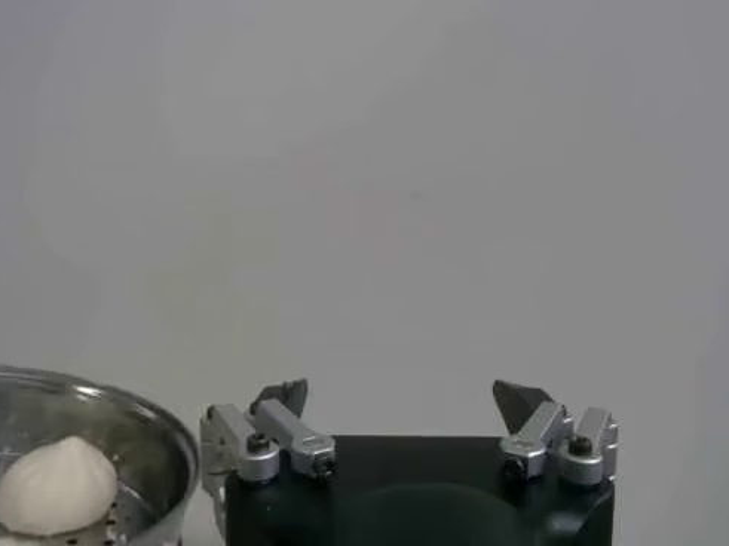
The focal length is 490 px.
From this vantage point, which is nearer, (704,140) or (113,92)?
(704,140)

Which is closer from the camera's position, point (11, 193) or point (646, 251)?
point (646, 251)

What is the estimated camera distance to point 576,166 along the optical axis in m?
0.42

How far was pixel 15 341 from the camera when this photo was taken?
0.73 meters

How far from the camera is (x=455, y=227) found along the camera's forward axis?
1.510ft

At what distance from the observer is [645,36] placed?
0.42 m

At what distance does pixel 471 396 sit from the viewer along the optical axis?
0.44 m

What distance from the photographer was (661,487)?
1.232 feet

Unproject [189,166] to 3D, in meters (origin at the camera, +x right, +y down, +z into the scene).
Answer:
(-0.219, -0.133, 0.615)

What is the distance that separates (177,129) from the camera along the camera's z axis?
24.85 inches

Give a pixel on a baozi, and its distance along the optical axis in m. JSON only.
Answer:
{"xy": [54, 485], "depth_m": 0.340}

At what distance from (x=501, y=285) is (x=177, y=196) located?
0.42m

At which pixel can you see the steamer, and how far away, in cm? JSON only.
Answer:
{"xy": [152, 445], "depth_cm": 38.8}

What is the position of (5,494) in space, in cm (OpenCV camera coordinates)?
(-24.3, 15.0, 33.3)

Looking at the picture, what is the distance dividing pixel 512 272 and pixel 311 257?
0.696 ft

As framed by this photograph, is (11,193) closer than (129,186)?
No

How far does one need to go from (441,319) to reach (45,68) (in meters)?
0.74

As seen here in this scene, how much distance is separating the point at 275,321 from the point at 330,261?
9.2cm

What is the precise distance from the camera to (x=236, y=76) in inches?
23.57
